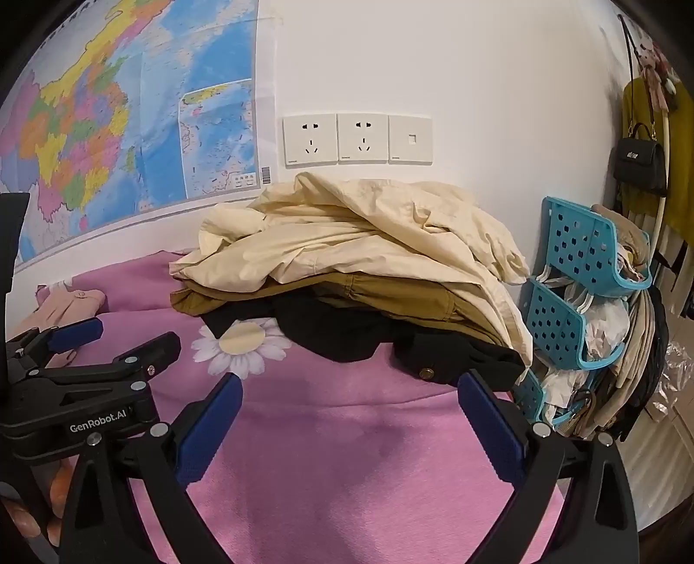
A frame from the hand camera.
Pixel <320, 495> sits 175 mm from the camera.
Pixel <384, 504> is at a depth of 169 mm.
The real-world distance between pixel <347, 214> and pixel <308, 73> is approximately 264 mm.
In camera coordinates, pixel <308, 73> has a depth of 307 mm.
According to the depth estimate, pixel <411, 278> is 277 mm from the camera.
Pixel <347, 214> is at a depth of 317 mm.
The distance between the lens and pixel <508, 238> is 339 mm.
